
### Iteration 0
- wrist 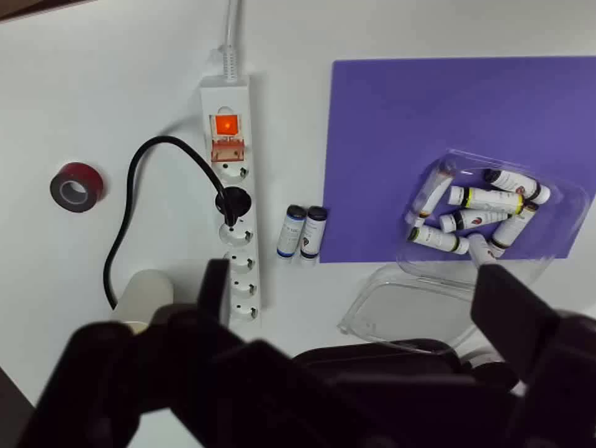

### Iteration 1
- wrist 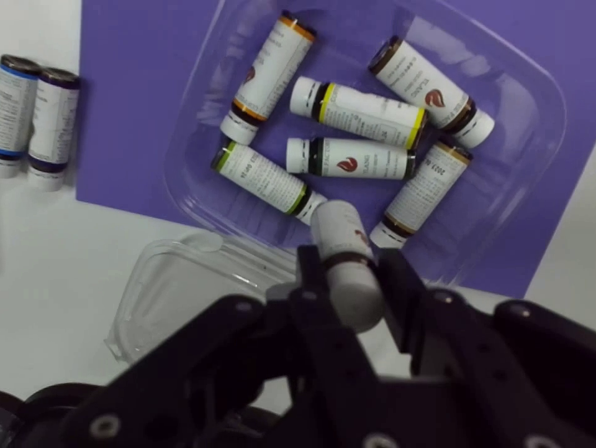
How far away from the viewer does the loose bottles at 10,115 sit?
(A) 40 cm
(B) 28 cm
(B)
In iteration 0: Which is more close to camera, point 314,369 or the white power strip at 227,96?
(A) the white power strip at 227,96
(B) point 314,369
(A)
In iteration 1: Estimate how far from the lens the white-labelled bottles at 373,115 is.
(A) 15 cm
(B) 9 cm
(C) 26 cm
(C)
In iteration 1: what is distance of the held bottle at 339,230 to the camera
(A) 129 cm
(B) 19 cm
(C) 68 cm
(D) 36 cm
(B)
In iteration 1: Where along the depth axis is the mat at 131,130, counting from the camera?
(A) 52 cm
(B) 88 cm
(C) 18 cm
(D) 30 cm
(D)
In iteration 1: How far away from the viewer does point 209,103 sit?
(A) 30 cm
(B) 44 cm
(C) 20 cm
(A)
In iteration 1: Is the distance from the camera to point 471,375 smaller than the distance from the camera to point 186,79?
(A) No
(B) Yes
(B)
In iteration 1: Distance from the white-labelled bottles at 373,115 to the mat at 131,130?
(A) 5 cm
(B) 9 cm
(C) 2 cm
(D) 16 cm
(D)
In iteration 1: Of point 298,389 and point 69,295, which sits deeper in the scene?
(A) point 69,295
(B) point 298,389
(A)
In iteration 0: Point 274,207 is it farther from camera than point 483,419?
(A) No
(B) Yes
(B)
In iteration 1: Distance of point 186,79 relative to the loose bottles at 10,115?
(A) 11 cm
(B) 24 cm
(A)
